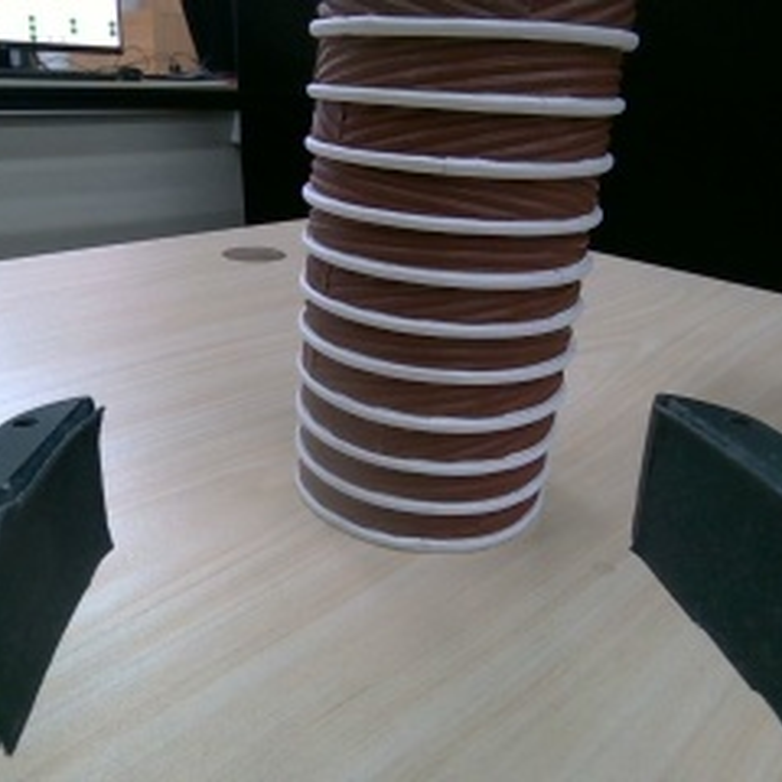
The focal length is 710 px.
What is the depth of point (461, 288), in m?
0.18
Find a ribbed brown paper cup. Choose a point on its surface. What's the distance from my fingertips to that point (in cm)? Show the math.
Where the fingertips would meet: pixel (363, 438), depth ≈ 11.4 cm
Ribbed brown paper cup: pixel (464, 89), depth ≈ 16.6 cm
Ahead = object depth - fingertip depth = 16.6 - 11.4 = 5.2 cm
Right of the fingertips ≈ 2.8 cm
Down from the fingertips ≈ -7.8 cm
Straight-line distance = √(ahead² + right² + down²) = √(5.2² + 2.8² + (-7.8)²) = 9.8 cm
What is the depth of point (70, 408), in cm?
9.6
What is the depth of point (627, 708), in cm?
16.5
